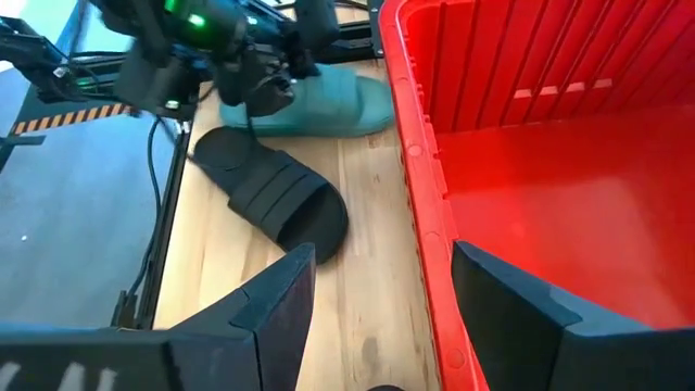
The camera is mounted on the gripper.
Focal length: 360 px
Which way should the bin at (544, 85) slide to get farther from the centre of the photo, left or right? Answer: Right.
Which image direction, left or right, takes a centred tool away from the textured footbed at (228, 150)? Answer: Right.
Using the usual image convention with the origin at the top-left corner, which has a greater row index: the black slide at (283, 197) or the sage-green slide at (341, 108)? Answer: The black slide.
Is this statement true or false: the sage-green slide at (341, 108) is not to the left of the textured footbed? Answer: True.
